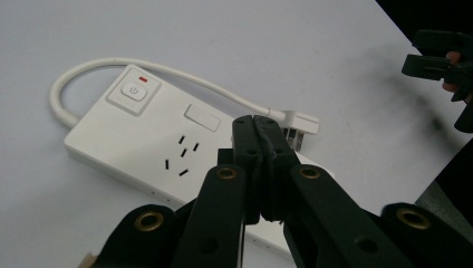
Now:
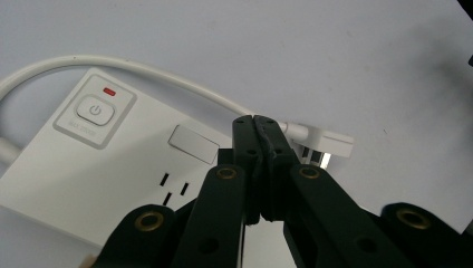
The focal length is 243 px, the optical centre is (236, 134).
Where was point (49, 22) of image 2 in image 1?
[95, 36]
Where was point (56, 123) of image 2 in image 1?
[107, 97]
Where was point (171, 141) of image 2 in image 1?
[186, 114]
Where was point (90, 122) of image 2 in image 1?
[131, 98]
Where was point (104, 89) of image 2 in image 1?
[139, 78]
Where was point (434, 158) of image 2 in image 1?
[388, 146]
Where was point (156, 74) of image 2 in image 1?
[173, 72]
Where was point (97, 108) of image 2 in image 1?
[135, 89]
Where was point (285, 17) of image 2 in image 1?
[266, 38]
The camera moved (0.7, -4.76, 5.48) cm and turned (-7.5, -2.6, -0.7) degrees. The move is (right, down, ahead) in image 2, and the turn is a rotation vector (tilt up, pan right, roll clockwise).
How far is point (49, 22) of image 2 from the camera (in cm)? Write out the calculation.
In image 1: (95, 36)
Lens distortion: small
Without the rotation = (95, 36) rotated by (7.5, 2.6, 0.7) degrees = (102, -2)
Parallax in x = 102 − 49 = 53 px
Pixels from centre = 102 − 236 = -134 px
Depth = (focal length × move right − pixels from centre × move ahead) / parallax = (243 × 0.7 − (-134) × 5.48) / 53 = (170.1 − (-734.32)) / 53 = 904.42 / 53 = 17.1 cm
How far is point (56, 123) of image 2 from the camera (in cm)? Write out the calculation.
In image 1: (107, 97)
Lens distortion: small
Without the rotation = (107, 97) rotated by (7.5, 2.6, 0.7) degrees = (118, 63)
Parallax in x = 118 − 56 = 62 px
Pixels from centre = 118 − 236 = -118 px
Depth = (focal length × move right − pixels from centre × move ahead) / parallax = (243 × 0.7 − (-118) × 5.48) / 62 = (170.1 − (-646.64)) / 62 = 816.74 / 62 = 13.2 cm
